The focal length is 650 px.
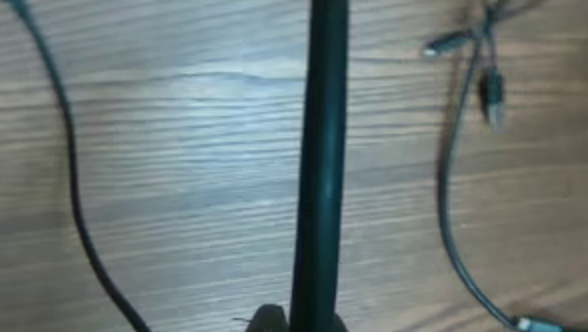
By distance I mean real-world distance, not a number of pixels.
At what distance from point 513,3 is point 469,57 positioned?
1.98 inches

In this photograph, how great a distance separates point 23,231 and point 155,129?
0.292 ft

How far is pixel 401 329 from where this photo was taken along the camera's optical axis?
16.19 inches

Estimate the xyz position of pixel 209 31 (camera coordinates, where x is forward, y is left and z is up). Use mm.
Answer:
(378, 50, 80)

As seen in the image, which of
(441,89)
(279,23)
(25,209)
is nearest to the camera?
(25,209)

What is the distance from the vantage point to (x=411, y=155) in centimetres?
40.9

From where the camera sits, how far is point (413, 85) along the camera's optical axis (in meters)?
0.408

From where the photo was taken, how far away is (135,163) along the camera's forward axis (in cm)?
37.1

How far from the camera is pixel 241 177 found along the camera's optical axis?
0.385m

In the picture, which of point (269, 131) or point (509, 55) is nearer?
point (269, 131)

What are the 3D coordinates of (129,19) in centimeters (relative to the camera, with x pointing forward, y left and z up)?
(36.7, 9.4, 8.4)

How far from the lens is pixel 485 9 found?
0.419 meters

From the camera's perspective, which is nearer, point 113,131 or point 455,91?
point 113,131

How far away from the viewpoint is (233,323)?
387 millimetres

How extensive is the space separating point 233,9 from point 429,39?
12.7cm

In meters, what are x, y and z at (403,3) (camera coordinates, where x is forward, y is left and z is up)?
(0.406, -0.069, 0.104)

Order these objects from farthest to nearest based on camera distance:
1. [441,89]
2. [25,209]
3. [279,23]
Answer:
[441,89], [279,23], [25,209]

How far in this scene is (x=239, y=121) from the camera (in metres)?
0.384

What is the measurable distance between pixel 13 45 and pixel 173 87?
0.292 feet

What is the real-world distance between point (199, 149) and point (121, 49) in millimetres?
72

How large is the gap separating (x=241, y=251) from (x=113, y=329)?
8.2 cm

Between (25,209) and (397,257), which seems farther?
(397,257)

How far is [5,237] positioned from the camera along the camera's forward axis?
14.04 inches
